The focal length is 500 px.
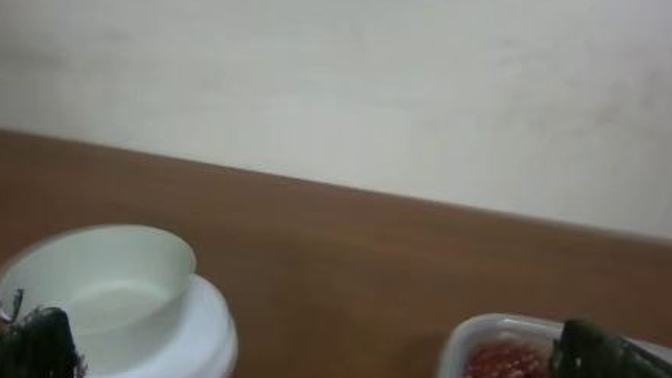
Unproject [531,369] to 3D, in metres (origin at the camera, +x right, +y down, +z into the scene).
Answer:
(0.113, 0.104, 0.299)

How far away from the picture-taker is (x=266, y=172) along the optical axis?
703mm

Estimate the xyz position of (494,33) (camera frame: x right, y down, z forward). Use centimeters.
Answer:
(17.4, -17.2, 54.4)

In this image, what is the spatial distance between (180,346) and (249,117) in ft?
1.309

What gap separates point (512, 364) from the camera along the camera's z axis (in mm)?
300

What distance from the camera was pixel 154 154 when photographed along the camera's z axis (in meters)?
0.751

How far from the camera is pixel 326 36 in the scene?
601 millimetres

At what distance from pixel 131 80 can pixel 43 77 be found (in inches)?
6.66

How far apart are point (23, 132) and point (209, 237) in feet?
1.628

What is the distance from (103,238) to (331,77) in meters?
0.348

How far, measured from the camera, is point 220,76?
66.4cm

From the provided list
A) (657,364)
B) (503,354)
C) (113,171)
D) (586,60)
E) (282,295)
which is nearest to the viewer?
(657,364)

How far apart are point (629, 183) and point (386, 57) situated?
30.8 centimetres

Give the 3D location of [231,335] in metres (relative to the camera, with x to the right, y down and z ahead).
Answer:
(-0.076, 0.106, 0.368)

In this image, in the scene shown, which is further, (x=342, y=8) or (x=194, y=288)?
(x=342, y=8)

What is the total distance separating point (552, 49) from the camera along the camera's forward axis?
533 millimetres

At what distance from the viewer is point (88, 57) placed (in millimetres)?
717

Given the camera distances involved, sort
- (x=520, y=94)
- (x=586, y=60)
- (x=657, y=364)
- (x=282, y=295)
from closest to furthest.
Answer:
(x=657, y=364)
(x=282, y=295)
(x=586, y=60)
(x=520, y=94)

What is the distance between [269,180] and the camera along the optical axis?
686mm

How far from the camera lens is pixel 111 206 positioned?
594 millimetres

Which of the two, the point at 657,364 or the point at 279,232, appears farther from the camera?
the point at 279,232

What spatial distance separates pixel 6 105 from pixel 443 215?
2.380 feet

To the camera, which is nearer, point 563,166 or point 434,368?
point 434,368
